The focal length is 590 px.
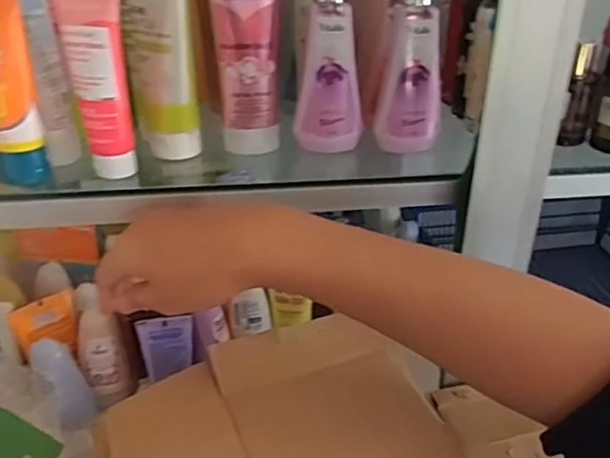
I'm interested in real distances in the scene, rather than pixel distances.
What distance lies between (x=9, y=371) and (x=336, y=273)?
1.159 ft

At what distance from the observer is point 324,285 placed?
1.089 ft

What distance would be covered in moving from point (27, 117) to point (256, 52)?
0.168m

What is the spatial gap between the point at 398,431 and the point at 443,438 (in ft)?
0.099

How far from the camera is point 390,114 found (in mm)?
482

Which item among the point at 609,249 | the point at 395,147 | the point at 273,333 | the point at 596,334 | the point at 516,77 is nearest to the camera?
the point at 596,334

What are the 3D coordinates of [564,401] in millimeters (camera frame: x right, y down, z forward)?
(140, 93, 301)

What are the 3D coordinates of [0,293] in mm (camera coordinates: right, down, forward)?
(-279, 60, 584)

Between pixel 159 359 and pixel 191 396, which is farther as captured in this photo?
pixel 159 359

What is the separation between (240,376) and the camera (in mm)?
417

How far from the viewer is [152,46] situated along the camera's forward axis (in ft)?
1.460

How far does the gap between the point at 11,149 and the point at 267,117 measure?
0.597 feet

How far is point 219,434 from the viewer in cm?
38.5

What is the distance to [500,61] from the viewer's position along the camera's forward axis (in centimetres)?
38.4

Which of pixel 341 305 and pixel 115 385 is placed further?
pixel 115 385

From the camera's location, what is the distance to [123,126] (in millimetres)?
438

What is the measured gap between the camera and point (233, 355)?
428mm

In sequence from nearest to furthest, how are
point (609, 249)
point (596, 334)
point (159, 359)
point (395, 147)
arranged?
point (596, 334), point (395, 147), point (159, 359), point (609, 249)

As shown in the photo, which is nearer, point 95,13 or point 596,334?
point 596,334

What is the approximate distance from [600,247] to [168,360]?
0.630 m

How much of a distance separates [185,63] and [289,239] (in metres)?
0.191

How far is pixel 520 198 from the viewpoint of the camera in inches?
17.00

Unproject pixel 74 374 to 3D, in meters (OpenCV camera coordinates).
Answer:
(-0.192, 0.123, 0.521)
